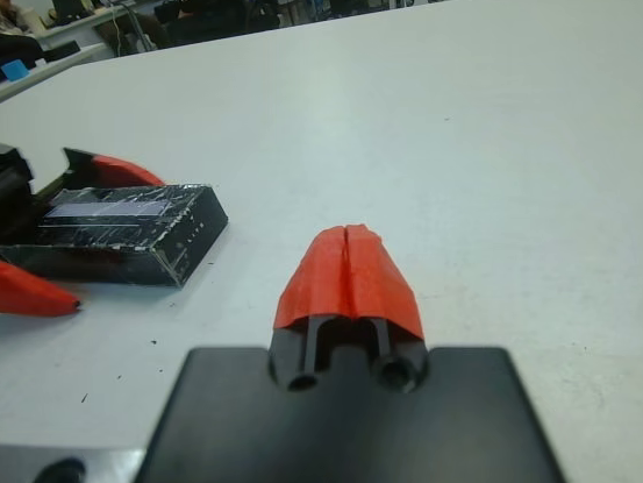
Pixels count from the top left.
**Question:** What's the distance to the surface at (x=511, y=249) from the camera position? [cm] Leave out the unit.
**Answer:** 14.0

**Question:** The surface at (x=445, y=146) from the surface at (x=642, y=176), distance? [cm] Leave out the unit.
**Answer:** 10.0

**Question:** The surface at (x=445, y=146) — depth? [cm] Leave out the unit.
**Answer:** 21.6

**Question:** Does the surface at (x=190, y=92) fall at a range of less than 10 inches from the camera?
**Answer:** Nope

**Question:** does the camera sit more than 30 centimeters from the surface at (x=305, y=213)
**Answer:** Nope

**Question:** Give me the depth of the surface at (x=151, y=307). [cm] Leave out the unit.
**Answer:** 16.7

